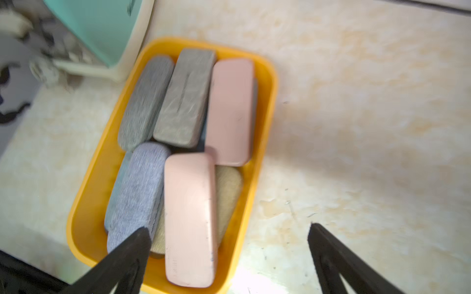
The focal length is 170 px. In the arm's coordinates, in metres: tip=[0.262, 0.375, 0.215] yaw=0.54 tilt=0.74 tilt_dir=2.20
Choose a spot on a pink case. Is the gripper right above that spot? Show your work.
Pink case: pixel (228, 143)
Going straight down, the gripper lands at: (240, 209)
Error right in the image ≈ -0.017 m
Error up in the image ≈ 0.090 m
Image right, in the arm's axes = (cos(yaw), sin(yaw)) = (cos(0.54), sin(0.54)) = (0.858, 0.514)
Image up, in the arm's axes = (-sin(yaw), cos(yaw)) = (-0.514, 0.858)
Move = error right × image right + error up × image up = -0.017 × (0.858, 0.514) + 0.090 × (-0.514, 0.858) = (-0.061, 0.068) m
New position = tip + move = (0.262, 0.375) + (-0.061, 0.068) = (0.201, 0.443) m
Length of the move = √((-0.061)² + 0.068²) = 0.091 m
Lined up (within 0.02 m)? 0.091 ≥ 0.02, so no
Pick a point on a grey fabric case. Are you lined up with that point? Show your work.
Grey fabric case: pixel (141, 112)
Going straight down, the gripper lands at: (240, 209)
Error right in the image ≈ -0.155 m
Error up in the image ≈ 0.136 m
Image right, in the arm's axes = (cos(yaw), sin(yaw)) = (cos(0.54), sin(0.54)) = (0.858, 0.514)
Image up, in the arm's axes = (-sin(yaw), cos(yaw)) = (-0.514, 0.858)
Move = error right × image right + error up × image up = -0.155 × (0.858, 0.514) + 0.136 × (-0.514, 0.858) = (-0.203, 0.037) m
New position = tip + move = (0.262, 0.375) + (-0.203, 0.037) = (0.059, 0.412) m
Length of the move = √((-0.203)² + 0.037²) = 0.206 m
Lined up (within 0.02 m)? 0.206 ≥ 0.02, so no
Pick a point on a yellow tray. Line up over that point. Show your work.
Yellow tray: pixel (85, 229)
Going straight down, the gripper lands at: (240, 209)
Error right in the image ≈ -0.229 m
Error up in the image ≈ -0.027 m
Image right, in the arm's axes = (cos(yaw), sin(yaw)) = (cos(0.54), sin(0.54)) = (0.858, 0.514)
Image up, in the arm's axes = (-sin(yaw), cos(yaw)) = (-0.514, 0.858)
Move = error right × image right + error up × image up = -0.229 × (0.858, 0.514) + (-0.027) × (-0.514, 0.858) = (-0.183, -0.141) m
New position = tip + move = (0.262, 0.375) + (-0.183, -0.141) = (0.079, 0.234) m
Length of the move = √((-0.183)² + (-0.141)²) = 0.231 m
Lined up before the move (within 0.02 m)? 0.231 ≥ 0.02, so no
